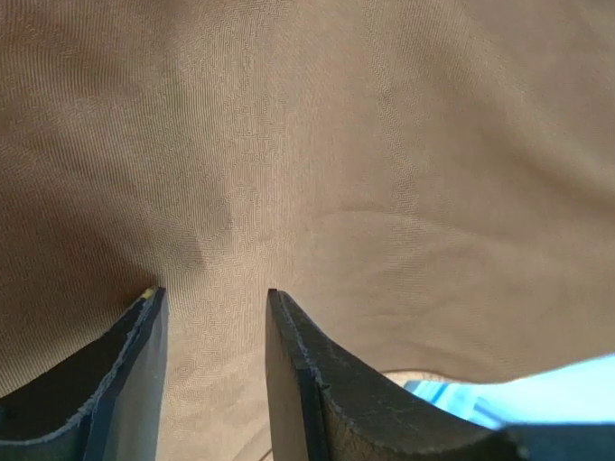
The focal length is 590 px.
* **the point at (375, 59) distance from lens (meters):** 0.179
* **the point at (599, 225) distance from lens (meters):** 0.230
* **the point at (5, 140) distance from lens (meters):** 0.090
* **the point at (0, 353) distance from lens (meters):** 0.108
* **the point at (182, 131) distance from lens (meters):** 0.125
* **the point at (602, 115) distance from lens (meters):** 0.214
